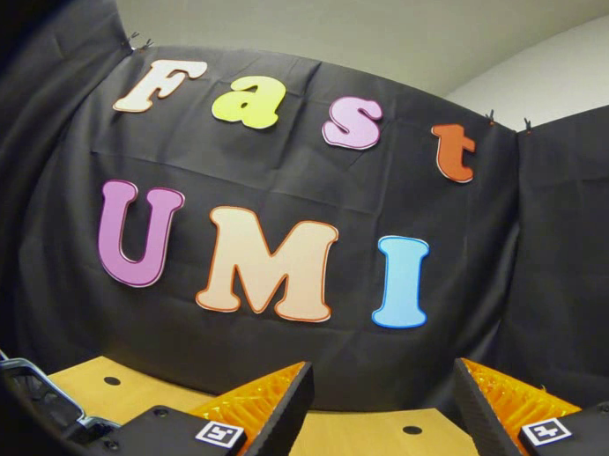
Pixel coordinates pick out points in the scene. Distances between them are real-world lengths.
Q1. How far is the point at (351, 250) away from the point at (382, 46)?
A1. Approx. 215.5 centimeters.

Q2. How far is the point at (277, 350) away from the point at (477, 149)?
A2. Approx. 110.7 centimeters.

Q3. How far is the point at (408, 58) away from the point at (512, 180)?
A3. Approx. 178.3 centimeters.

